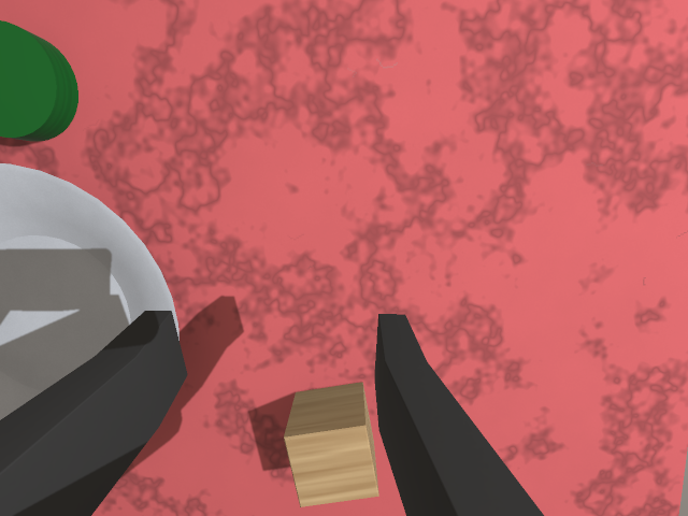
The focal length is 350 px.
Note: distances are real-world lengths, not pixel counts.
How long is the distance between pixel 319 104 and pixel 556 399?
0.197m

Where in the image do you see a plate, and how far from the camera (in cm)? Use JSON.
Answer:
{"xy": [63, 281], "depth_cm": 18.0}

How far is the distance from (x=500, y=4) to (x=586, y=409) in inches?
8.17

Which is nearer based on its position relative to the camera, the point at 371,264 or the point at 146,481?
the point at 371,264

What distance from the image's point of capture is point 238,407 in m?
0.197

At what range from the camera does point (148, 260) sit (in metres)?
0.160

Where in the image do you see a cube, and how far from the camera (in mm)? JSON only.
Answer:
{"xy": [331, 445], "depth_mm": 158}

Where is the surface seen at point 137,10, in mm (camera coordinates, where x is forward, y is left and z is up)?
(160, 93, 112)

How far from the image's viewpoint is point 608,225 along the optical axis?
0.573ft

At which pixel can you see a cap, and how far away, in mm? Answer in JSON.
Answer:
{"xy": [33, 86], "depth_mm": 154}

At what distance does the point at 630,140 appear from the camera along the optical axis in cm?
16.7

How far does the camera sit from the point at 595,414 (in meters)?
0.194

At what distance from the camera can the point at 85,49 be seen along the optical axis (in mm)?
164

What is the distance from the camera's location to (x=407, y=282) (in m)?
0.182

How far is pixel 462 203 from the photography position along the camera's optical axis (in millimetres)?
174

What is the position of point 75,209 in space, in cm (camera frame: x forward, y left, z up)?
(16.1, 12.2, 2.2)

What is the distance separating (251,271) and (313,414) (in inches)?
3.02

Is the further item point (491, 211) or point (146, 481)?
point (146, 481)

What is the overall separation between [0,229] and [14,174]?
0.038 meters
